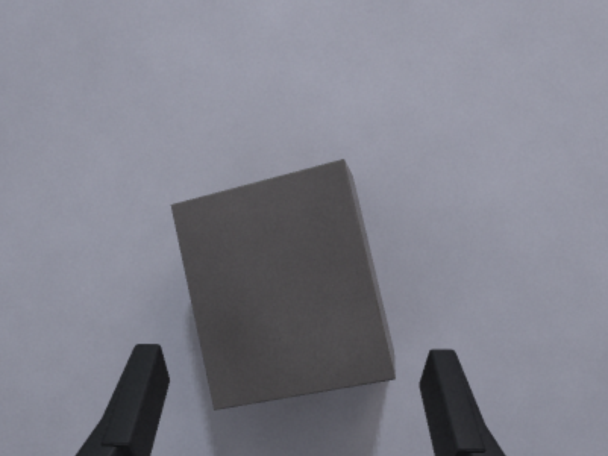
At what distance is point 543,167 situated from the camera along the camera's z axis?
19.8 centimetres

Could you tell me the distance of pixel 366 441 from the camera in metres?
0.21

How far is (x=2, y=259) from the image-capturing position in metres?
0.24

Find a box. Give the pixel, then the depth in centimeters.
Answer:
(284, 288), 17.1 centimeters

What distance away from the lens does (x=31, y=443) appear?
238 millimetres

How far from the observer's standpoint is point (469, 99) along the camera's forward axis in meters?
0.20

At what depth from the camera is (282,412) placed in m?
0.21

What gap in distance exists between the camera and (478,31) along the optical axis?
8.07 inches

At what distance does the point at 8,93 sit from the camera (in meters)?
0.25
